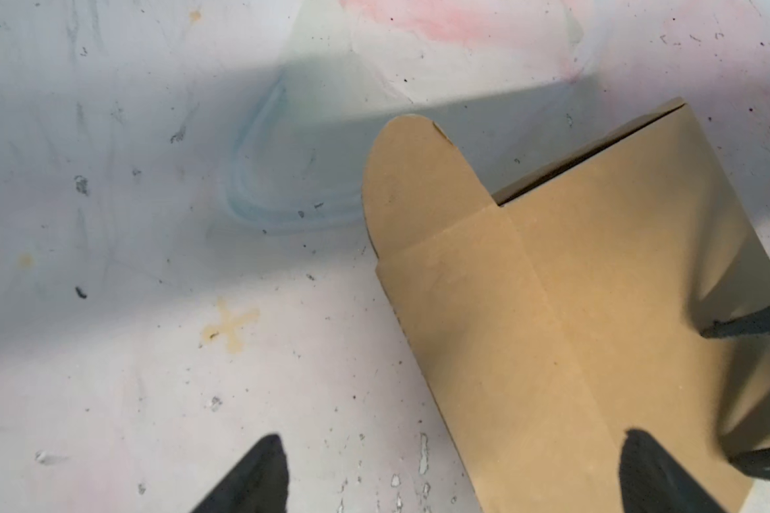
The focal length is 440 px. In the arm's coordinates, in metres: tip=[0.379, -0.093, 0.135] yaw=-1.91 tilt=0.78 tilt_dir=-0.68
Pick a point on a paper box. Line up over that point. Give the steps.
Paper box: at (553, 286)
Spot straight below the gripper: (360, 382)
Offset right in the image ≈ 0.055 m
Offset up in the image ≈ 0.035 m
Image right, in the arm's axes = (cos(yaw), sin(yaw)) = (cos(-1.91), sin(-1.91)) = (-0.333, -0.943)
Image up, in the arm's axes = (-sin(yaw), cos(yaw)) = (0.943, -0.333)
Move = offset right · image right + offset up · image up = 0.055 · (-0.333, -0.943) + 0.035 · (0.943, -0.333) = (0.015, -0.064) m
Goal = tip + move = (0.379, -0.093) + (0.015, -0.064) = (0.394, -0.157) m
Distance to move = √(0.015² + (-0.064)²) = 0.066 m
Lined up before moving (within 0.02 m)? 0.066 ≥ 0.02, so no
